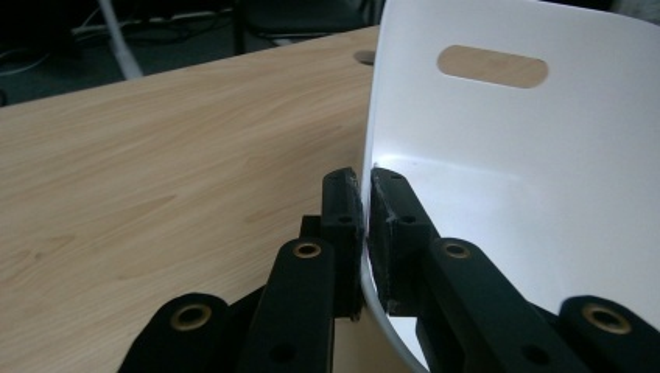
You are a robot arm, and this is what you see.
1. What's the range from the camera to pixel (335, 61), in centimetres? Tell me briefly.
From the viewpoint of this photo, pixel (335, 61) is 46.0 cm away.
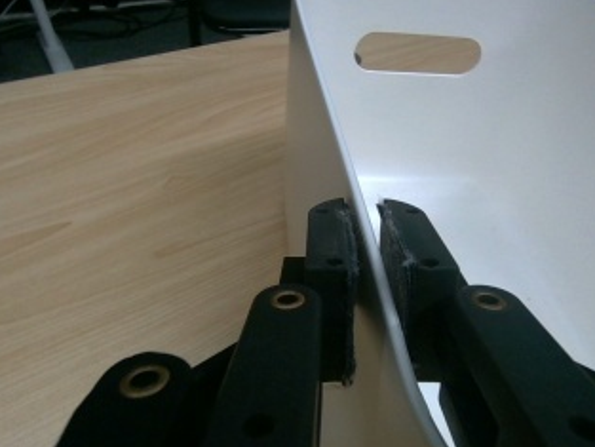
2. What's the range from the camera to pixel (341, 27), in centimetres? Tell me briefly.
From the viewpoint of this photo, pixel (341, 27) is 24.9 cm away.
